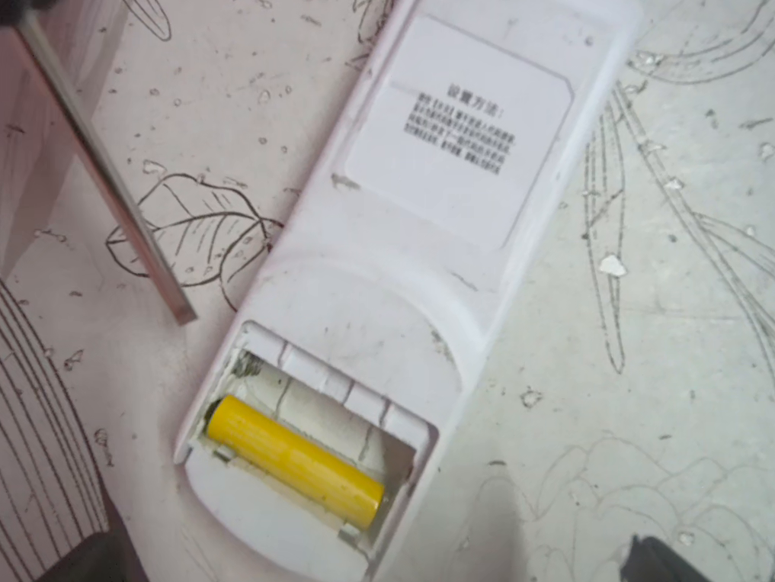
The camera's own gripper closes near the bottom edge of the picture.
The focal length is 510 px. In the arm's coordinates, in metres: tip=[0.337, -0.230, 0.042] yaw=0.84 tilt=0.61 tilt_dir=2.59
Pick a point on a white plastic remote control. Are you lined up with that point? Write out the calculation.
White plastic remote control: at (461, 145)
Going straight down, the gripper lands at: (377, 534)
Gap right in the picture ≈ 0.021 m
Gap up in the picture ≈ 0.082 m
Picture right, in the arm's axes = (cos(yaw), sin(yaw)) = (cos(0.84), sin(0.84)) = (0.667, 0.745)
Picture up, in the arm's axes = (-sin(yaw), cos(yaw)) = (-0.745, 0.667)
Move = gap right · picture right + gap up · picture up = 0.021 · (0.667, 0.745) + 0.082 · (-0.745, 0.667) = (-0.047, 0.070) m
New position = tip + move = (0.337, -0.230) + (-0.047, 0.070) = (0.290, -0.160) m
Distance to move = √((-0.047)² + 0.070²) = 0.084 m
Lined up (within 0.02 m)? 0.084 ≥ 0.02, so no
